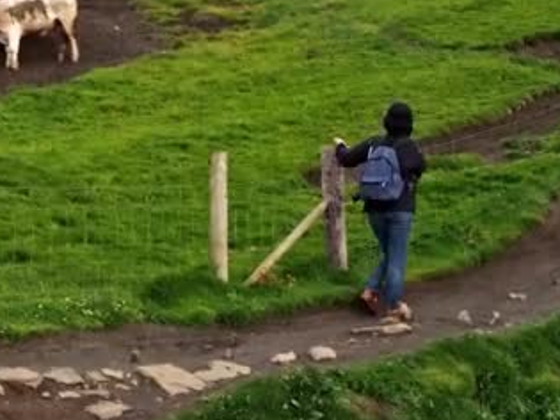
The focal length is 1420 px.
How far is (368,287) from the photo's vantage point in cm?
1508

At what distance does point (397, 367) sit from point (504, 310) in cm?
325

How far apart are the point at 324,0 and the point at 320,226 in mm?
20085

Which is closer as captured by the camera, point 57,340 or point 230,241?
point 57,340

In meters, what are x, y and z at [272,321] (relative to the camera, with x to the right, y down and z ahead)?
(-0.08, 1.15, 14.74)

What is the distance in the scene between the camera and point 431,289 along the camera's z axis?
16364mm

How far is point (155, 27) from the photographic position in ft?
113

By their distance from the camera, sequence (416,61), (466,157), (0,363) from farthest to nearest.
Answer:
(416,61) > (466,157) > (0,363)

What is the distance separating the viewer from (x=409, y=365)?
12866 millimetres

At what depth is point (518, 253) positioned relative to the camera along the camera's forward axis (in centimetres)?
1792

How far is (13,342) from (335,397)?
10.3 feet

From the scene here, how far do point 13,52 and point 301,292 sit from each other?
16.3 meters

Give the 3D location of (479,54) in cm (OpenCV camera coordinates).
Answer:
(408, -320, 2937)

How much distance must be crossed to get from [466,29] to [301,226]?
1720 centimetres

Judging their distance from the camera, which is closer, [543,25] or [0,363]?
[0,363]

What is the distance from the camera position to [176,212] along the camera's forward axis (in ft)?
60.8

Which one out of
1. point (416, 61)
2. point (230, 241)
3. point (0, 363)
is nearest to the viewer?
point (0, 363)

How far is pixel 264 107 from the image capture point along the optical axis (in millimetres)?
26223

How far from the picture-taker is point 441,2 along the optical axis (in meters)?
34.5

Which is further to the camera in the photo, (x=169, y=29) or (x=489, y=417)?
(x=169, y=29)

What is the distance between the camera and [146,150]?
2244 cm

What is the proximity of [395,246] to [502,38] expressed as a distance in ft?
54.7

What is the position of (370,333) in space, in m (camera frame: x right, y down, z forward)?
(0.90, 1.23, 14.25)
